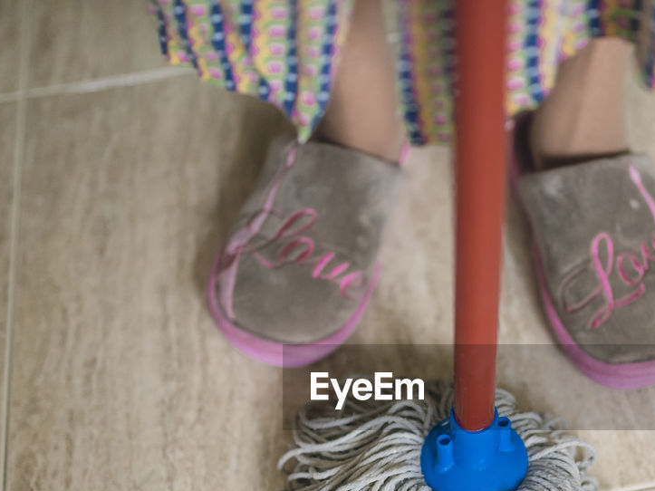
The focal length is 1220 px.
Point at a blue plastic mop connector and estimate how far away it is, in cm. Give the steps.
Pixel: (474, 460)
Opposite edges: (420, 463), (527, 459)
Size in pixels = √((527 − 420)² + (463 − 459)²) = 107 px
Real size ≈ 6.3 cm
Distance = focal length × real size / size in pixels = 1220 × 6.3 / 107 = 71.8 cm
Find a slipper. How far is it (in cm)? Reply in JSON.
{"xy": [614, 268], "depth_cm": 82.1}
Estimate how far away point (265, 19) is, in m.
0.642
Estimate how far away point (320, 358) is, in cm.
84.0
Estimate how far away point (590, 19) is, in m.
0.672
